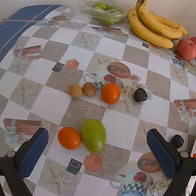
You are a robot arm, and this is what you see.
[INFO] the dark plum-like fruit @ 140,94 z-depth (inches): 8.4
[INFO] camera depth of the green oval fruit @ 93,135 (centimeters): 16.3
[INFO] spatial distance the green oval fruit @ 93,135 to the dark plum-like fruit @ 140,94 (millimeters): 117
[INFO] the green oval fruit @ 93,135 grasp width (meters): 0.036
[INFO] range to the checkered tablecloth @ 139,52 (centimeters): 28.5
